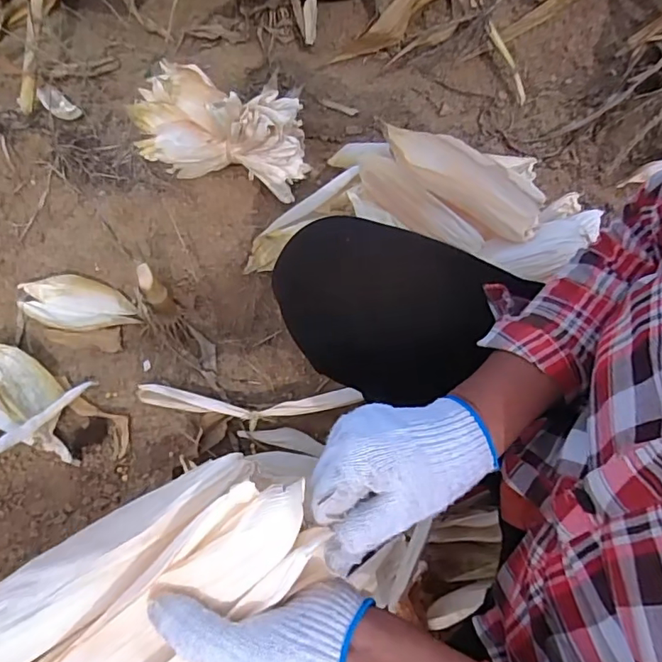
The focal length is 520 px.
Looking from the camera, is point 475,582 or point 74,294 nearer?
point 475,582

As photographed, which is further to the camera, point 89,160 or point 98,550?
point 89,160

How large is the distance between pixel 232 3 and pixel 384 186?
83.3cm

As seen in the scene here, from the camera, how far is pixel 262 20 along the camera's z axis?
1.20 metres

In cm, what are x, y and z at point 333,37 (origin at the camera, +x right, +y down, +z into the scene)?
(0.4, -69.5, 121.3)

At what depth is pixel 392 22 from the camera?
3.577 feet

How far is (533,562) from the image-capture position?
36.8cm

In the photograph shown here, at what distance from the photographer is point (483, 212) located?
2.316 ft

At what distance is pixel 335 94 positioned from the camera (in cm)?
114.0

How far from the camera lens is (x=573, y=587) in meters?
0.34

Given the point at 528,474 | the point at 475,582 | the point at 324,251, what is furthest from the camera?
the point at 475,582

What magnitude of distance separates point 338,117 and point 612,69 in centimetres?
57.7

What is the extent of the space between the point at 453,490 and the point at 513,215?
480mm

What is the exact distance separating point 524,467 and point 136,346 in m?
0.66

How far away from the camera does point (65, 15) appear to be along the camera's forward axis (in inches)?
49.14

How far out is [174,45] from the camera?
47.57 inches

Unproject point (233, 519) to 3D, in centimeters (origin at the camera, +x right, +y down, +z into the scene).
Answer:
(-6.1, 11.8, 32.6)

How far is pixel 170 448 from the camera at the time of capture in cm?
81.2

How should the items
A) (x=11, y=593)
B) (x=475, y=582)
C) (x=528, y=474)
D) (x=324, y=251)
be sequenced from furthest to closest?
1. (x=475, y=582)
2. (x=324, y=251)
3. (x=528, y=474)
4. (x=11, y=593)

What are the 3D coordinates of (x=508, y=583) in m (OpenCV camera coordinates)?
(0.130, 0.185, 0.395)

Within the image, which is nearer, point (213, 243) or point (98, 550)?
point (98, 550)

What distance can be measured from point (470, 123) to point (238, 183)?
0.52 m

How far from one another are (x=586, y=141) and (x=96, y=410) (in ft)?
3.44
